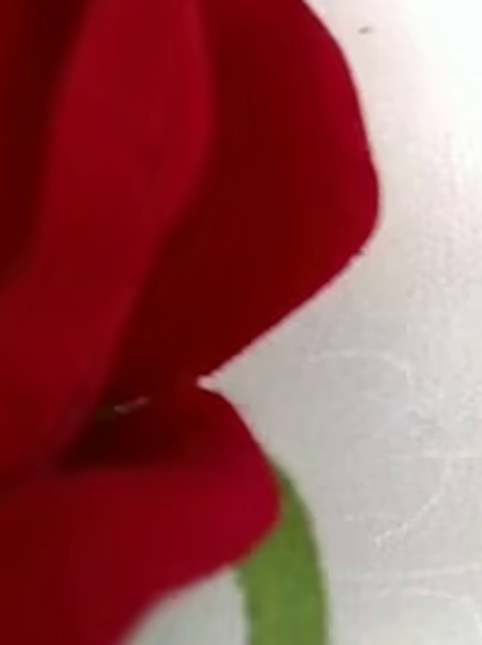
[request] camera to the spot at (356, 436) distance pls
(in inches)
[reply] Approximately 4 in.
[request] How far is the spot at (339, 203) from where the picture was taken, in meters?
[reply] 0.08 m from the camera.
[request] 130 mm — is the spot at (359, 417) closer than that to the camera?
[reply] yes
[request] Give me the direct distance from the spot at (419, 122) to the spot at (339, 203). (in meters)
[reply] ~0.01 m
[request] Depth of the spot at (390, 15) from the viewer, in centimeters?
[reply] Somewhere near 9 cm.
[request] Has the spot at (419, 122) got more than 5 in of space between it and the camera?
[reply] no
